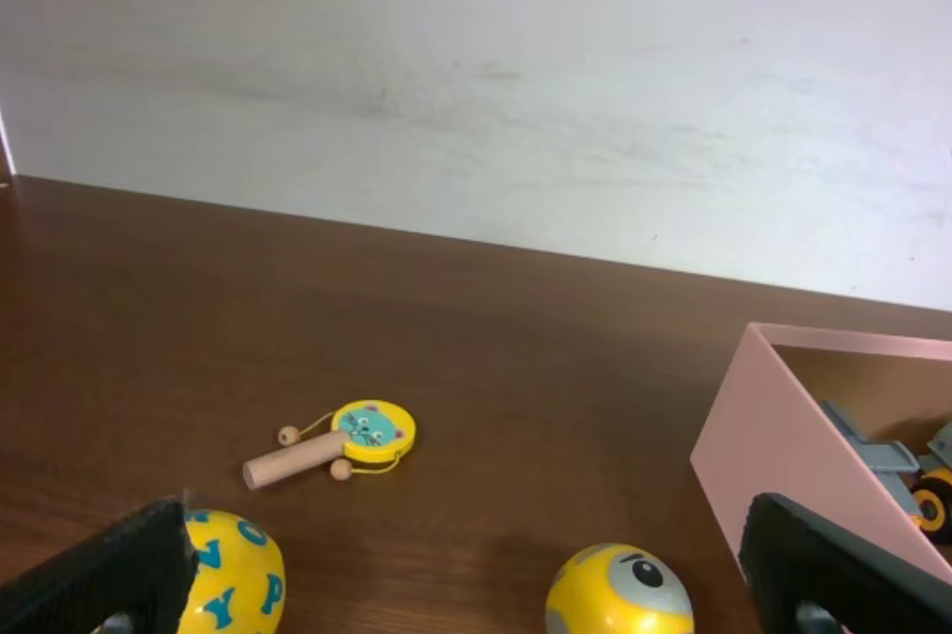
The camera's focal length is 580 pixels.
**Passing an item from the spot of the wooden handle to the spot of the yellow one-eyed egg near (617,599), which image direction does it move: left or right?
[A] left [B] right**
[B] right

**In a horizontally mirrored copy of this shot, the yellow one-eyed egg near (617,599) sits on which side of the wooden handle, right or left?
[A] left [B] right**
[A] left

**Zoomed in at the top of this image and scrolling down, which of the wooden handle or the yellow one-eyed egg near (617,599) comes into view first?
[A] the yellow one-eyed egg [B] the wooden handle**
[B] the wooden handle

